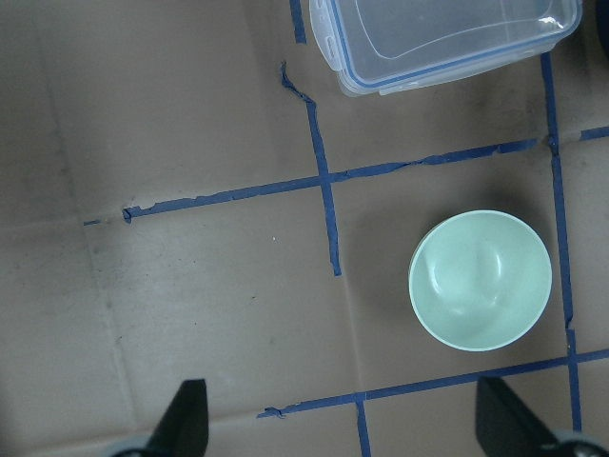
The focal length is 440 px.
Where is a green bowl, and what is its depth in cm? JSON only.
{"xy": [481, 268], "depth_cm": 46.0}
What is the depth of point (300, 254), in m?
0.458
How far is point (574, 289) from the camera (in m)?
0.471
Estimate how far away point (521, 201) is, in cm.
45.7
